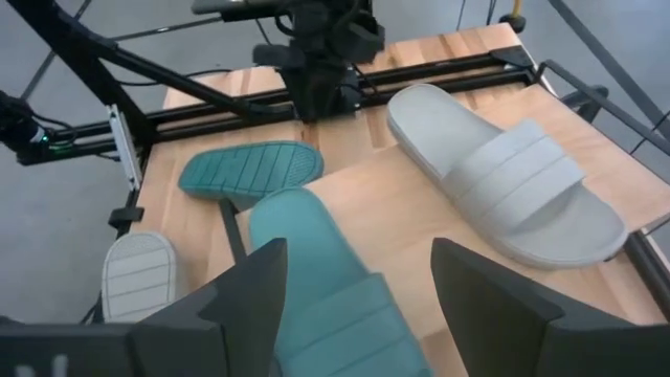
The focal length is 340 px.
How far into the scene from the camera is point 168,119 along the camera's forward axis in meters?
0.685

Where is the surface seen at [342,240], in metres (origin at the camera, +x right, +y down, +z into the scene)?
(0.010, 0.045, 0.311)

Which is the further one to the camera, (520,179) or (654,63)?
(654,63)

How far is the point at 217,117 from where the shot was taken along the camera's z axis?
26.43 inches

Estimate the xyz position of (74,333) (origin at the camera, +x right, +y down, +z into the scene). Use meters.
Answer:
(-0.026, 0.015, 0.034)

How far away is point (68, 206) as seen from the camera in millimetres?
1767

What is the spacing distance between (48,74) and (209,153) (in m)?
2.804

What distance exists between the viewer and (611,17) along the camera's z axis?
1962mm

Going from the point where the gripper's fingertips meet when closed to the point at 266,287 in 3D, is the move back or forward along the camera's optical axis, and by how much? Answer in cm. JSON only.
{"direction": "back", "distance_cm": 3.0}

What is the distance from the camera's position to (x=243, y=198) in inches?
20.40

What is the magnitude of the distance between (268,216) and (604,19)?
2.542m

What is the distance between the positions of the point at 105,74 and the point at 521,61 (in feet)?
2.372

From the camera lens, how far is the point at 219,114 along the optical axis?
0.676 meters

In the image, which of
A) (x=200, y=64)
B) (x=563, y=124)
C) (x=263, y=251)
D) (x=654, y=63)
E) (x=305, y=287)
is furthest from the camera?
(x=200, y=64)

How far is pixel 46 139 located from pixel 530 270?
87.3 cm

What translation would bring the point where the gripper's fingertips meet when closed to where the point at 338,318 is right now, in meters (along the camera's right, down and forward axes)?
(-0.006, 0.073, 0.133)

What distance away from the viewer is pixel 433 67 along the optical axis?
25.65 inches

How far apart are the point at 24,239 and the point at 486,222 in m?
2.193

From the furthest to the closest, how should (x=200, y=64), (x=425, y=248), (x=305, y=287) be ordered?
(x=200, y=64) → (x=425, y=248) → (x=305, y=287)

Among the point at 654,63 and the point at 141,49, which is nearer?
the point at 654,63

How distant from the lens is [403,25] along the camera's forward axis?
2120mm

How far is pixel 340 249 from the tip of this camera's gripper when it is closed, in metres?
0.198

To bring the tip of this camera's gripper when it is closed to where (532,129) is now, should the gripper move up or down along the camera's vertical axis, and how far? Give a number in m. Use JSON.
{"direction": "up", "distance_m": 0.075}

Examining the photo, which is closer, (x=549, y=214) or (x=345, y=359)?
(x=345, y=359)

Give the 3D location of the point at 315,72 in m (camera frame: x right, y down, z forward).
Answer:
(-0.022, -0.161, 0.462)

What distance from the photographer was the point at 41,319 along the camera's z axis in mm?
1441

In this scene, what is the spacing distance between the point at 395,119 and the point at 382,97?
0.864 ft
